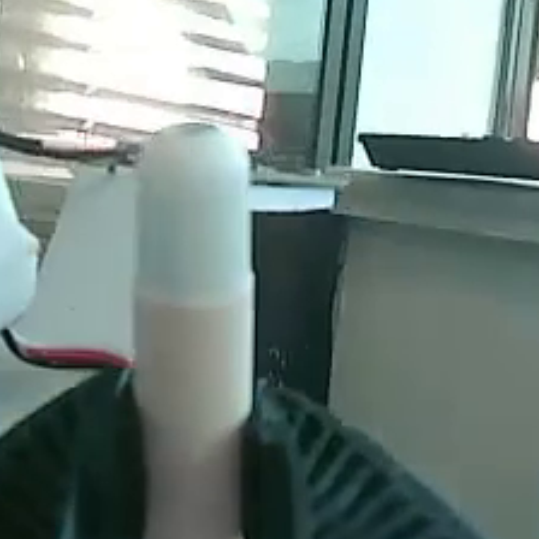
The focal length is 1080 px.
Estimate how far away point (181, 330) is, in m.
0.112
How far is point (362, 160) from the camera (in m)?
0.709
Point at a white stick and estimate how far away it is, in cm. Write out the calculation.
Position in the image: (193, 326)
Opposite edges: (145, 435), (239, 435)
Apparent size = 239 − 145 = 94 px
Real size ≈ 1.0 cm
Distance = focal length × real size / apparent size = 1080 × 1.0 / 94 = 11.5 cm
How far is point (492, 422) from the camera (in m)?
0.612
